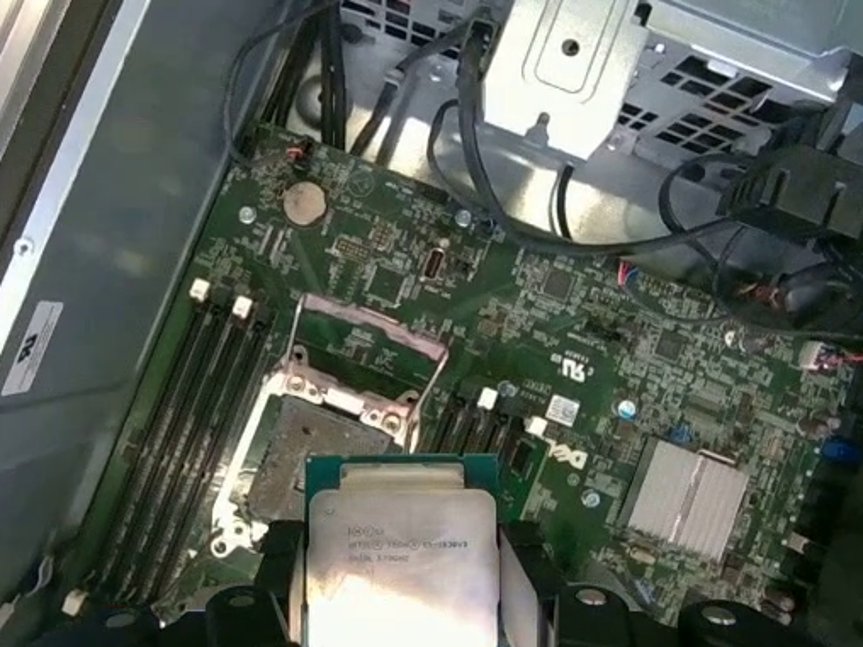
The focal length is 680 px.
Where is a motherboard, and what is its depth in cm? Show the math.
Position in the image: (355, 316)
Endpoints: (155, 348), (792, 591)
Apparent size = √((792 - 155)² + (591 - 348)²) = 682 px
Physical size ≈ 31.0 cm
Distance from the camera = focal length × physical size / apparent size = 680 × 31.0 / 682 = 30.9 cm
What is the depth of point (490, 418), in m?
0.301
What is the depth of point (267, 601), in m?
0.110
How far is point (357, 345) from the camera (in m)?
0.311
